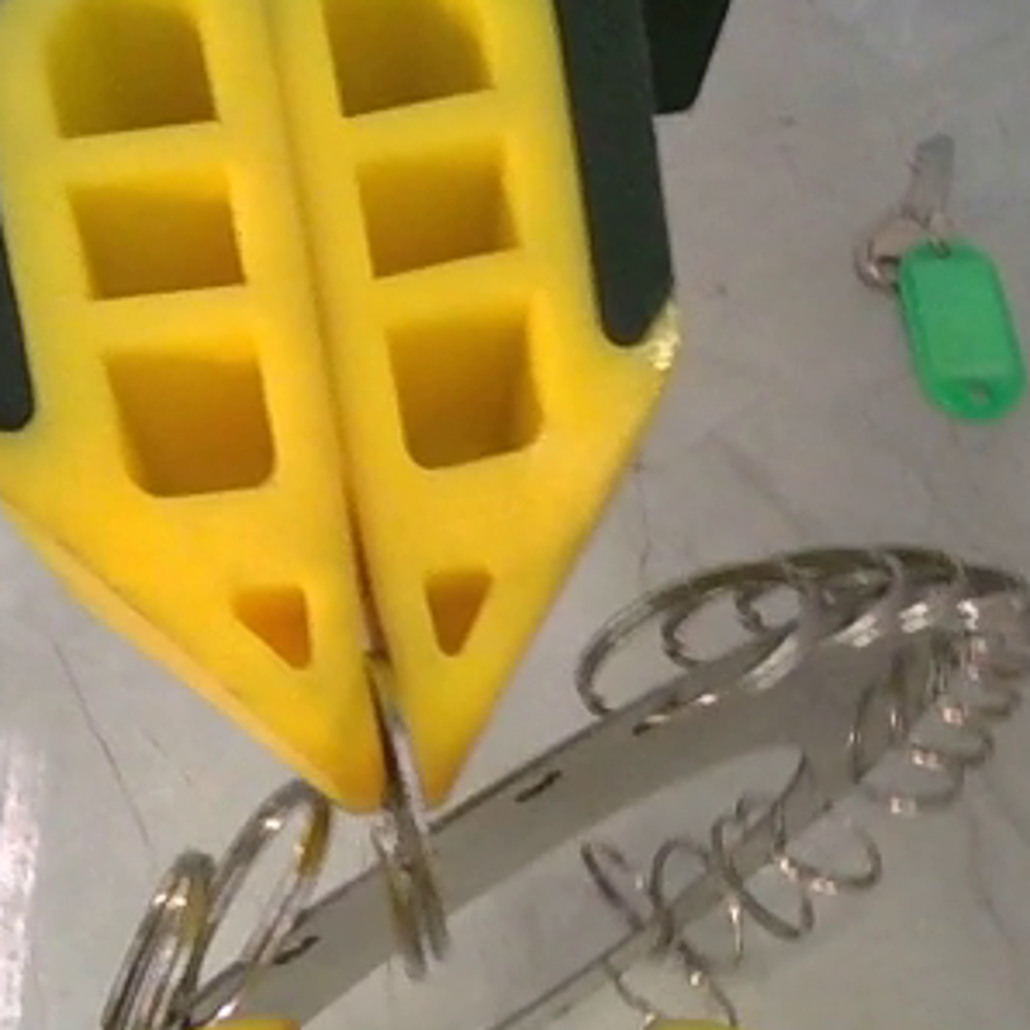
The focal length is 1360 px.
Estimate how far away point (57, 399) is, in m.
0.09
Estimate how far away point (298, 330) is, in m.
0.09
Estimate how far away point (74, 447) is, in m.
0.09
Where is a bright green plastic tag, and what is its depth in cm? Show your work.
Pixel: (969, 368)
Edges: (912, 342), (1009, 318)
Size in pixels = sqrt((1009 - 912)^2 + (342 - 318)^2) = 100 px
Actual size ≈ 2.2 cm
Depth = focal length * actual size / size in pixels = 1360 * 2.2 / 100 = 29.9 cm
